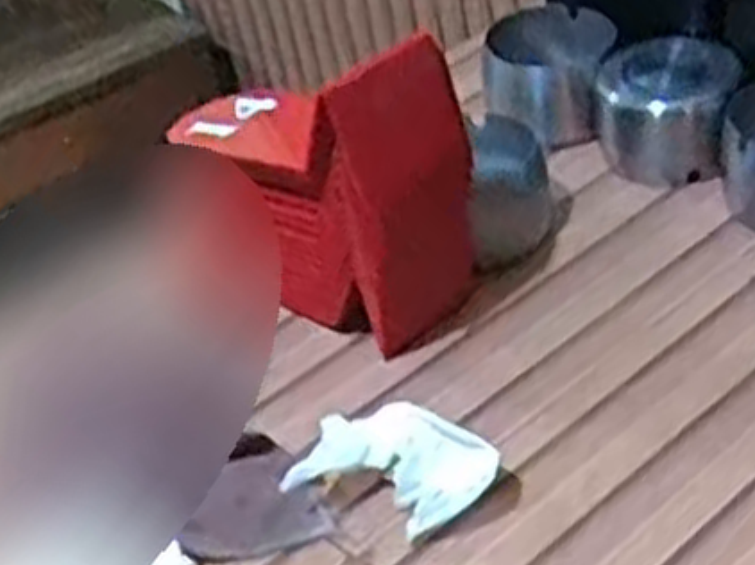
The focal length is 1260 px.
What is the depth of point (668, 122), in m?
0.671
